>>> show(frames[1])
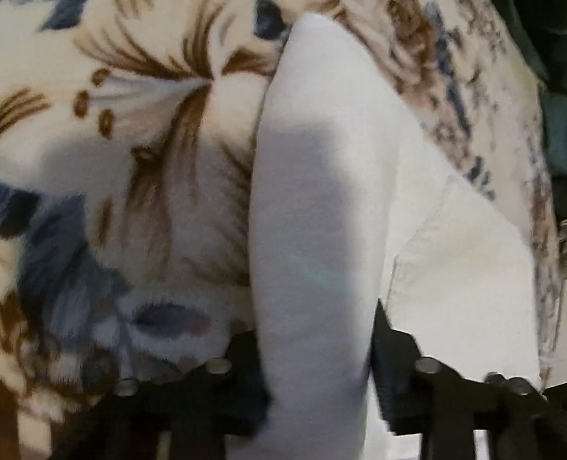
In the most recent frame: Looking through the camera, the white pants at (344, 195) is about 0.118 m away.
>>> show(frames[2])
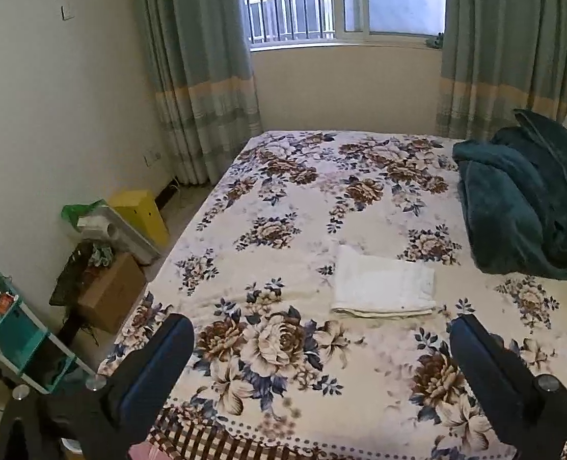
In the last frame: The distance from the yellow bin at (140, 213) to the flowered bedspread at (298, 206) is 0.998 m.
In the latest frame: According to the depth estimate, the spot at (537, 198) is 0.788 m from the camera.
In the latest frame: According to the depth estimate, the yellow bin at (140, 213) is 1.662 m from the camera.
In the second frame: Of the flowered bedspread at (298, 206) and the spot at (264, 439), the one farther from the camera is the flowered bedspread at (298, 206).
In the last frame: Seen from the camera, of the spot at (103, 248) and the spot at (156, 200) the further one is the spot at (156, 200).
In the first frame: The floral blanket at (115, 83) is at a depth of 0.109 m.
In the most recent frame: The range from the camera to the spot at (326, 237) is 1.040 m.
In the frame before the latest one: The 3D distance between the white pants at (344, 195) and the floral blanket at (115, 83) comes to 0.108 m.
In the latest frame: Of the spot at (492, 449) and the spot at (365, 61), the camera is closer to the spot at (492, 449).
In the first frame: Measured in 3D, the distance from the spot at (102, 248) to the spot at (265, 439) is 0.091 m.
